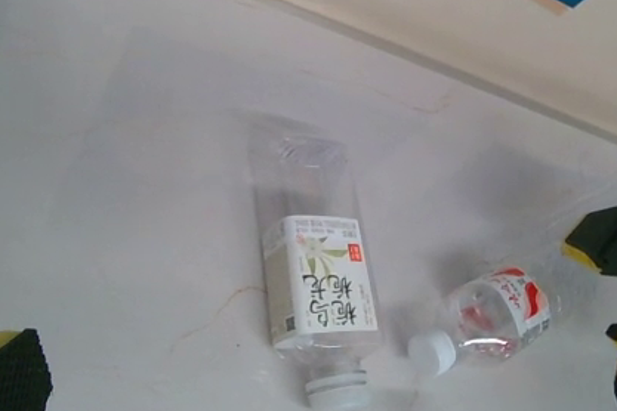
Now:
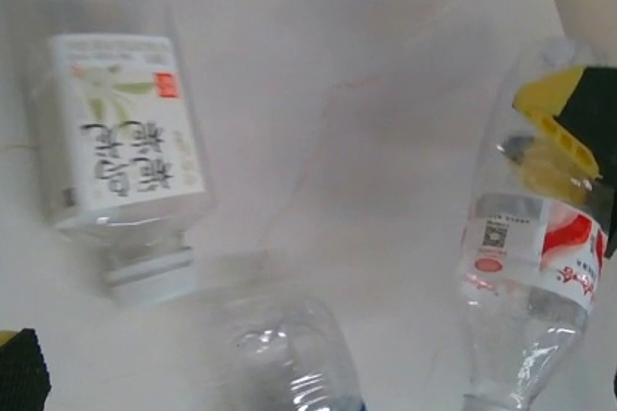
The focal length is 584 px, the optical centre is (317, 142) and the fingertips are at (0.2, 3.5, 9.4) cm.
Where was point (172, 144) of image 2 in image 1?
[357, 293]
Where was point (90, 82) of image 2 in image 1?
[309, 247]
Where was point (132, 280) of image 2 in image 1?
[323, 389]
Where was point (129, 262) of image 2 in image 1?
[322, 376]
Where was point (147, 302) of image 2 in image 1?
[332, 408]
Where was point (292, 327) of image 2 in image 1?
out of view
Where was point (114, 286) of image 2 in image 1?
[310, 394]
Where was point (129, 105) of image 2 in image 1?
[331, 264]
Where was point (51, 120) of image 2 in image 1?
[280, 271]
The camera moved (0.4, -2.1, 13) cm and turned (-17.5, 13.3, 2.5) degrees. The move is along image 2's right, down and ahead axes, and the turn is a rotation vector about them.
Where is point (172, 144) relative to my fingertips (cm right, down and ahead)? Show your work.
Same point in image 1: (357, 293)
Lens distortion: small
With the camera's turn undone = (357, 293) rotated by (17.5, -13.3, -2.5) degrees = (223, 112)
Shift in x = 223 − 172 = 51 px
Pixels from centre = 223 − 317 = -94 px
Depth = (focal length × move right − pixels from centre × move ahead) ÷ shift = (584 × 0.4 − (-94) × 13) ÷ 51 = (233.6 − (-1222)) ÷ 51 = 1455.6 ÷ 51 = 28.5 cm
Right of the camera = (x − centre x) × depth ÷ focal length = (172 − 317) × 28.5 ÷ 584 = -7.1 cm
Down from the camera = (y − centre y) × depth ÷ focal length = (144 − 142) × 28.5 ÷ 584 = 0.1 cm
From the fingertips = (right, down, depth) − fingertips = (-7.1, 0.1, 28.5) − (0.2, 3.5, 9.4) = (-7.3, -3.4, 19.1) cm
Between the fingers? no
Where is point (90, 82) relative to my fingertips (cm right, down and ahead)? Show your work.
Same point in image 1: (309, 247)
Lens distortion: small
With the camera's turn undone = (309, 247) rotated by (17.5, -13.3, -2.5) degrees = (171, 70)
Shift in x = 171 − 90 = 81 px
Pixels from centre = 171 − 317 = -146 px
Depth = (focal length × move right − pixels from centre × move ahead) ÷ shift = (584 × 0.4 − (-146) × 13) ÷ 81 = (233.6 − (-1898)) ÷ 81 = 2131.6 ÷ 81 = 26.3 cm
Right of the camera = (x − centre x) × depth ÷ focal length = (90 − 317) × 26.3 ÷ 584 = -10.2 cm
Down from the camera = (y − centre y) × depth ÷ focal length = (82 − 142) × 26.3 ÷ 584 = -2.7 cm
From the fingertips = (right, down, depth) − fingertips = (-10.2, -2.7, 26.3) − (0.2, 3.5, 9.4) = (-10.4, -6.2, 16.9) cm
Between the fingers? no
